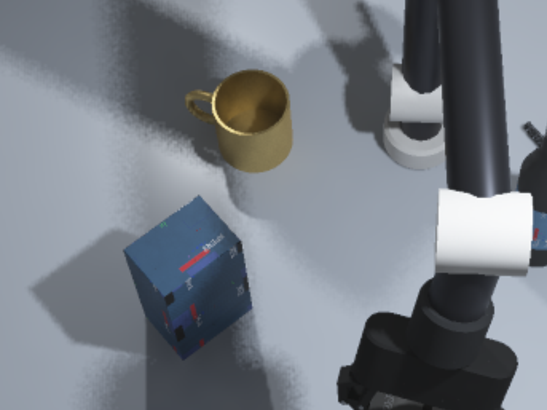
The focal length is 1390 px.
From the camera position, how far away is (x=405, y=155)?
1454 mm

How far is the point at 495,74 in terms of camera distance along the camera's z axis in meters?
0.997

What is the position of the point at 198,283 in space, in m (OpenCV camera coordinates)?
(-0.069, 0.072, 1.280)

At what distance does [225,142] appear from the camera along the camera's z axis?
1.453m

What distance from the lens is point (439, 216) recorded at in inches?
37.52

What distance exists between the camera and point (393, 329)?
1.058 m

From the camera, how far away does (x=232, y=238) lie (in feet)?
4.194

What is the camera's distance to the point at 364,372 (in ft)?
3.512

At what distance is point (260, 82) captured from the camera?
1.471 m

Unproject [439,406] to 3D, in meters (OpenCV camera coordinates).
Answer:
(0.129, 0.156, 1.073)
